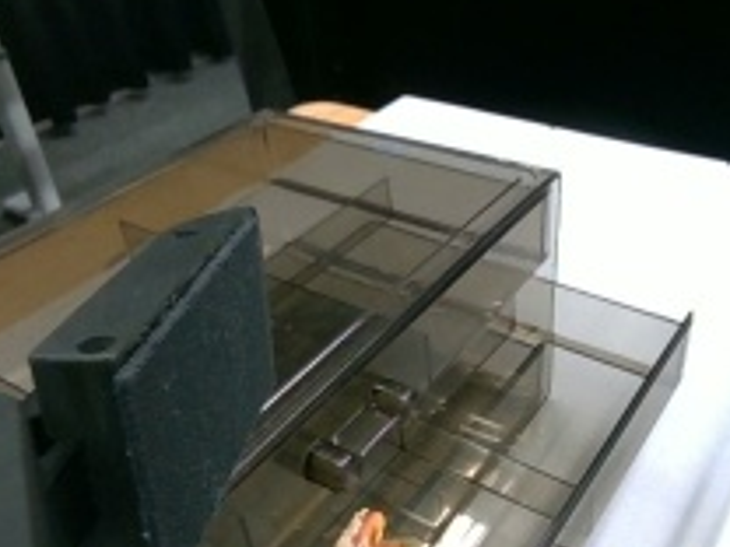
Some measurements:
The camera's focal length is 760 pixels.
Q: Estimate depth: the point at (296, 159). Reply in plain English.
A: That's 0.320 m.
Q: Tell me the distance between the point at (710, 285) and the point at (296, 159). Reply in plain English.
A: About 0.210 m, straight-line.
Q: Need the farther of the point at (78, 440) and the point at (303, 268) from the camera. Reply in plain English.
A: The point at (303, 268) is the more distant one.
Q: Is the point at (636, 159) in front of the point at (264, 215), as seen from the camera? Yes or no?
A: No.
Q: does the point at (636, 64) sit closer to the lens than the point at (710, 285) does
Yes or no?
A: No.
